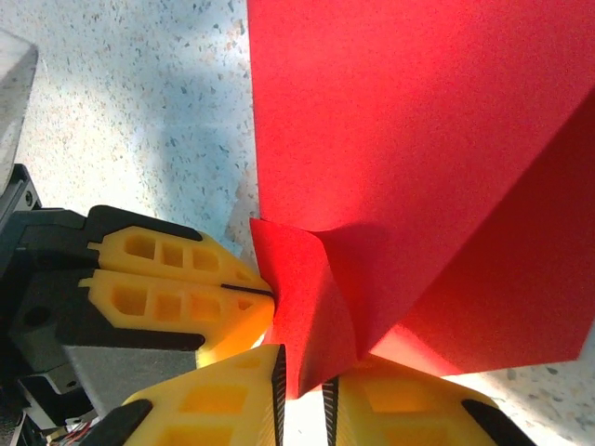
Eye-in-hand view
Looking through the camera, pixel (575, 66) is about six centimetres away.
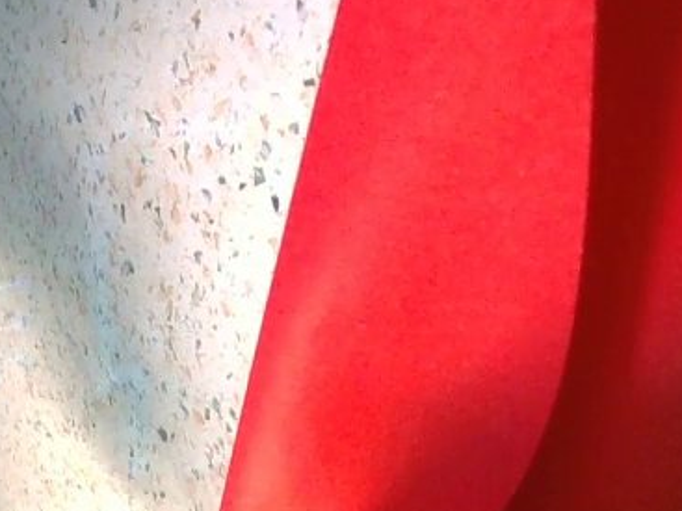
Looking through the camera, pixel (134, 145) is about fifteen centimetres away.
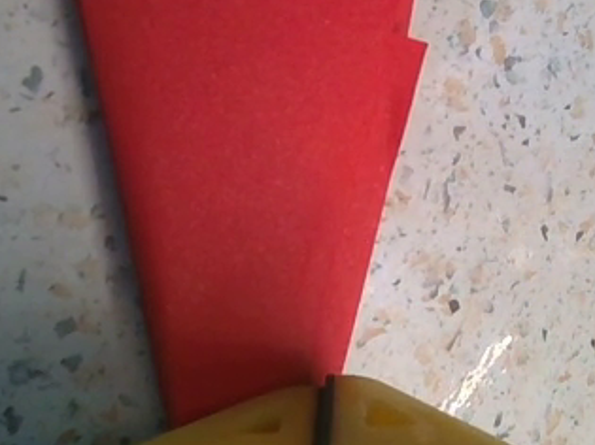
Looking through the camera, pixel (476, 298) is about eleven centimetres away.
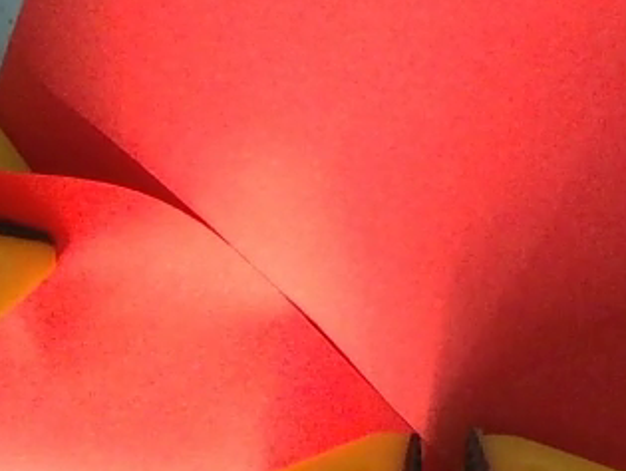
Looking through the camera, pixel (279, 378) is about ten centimetres away.
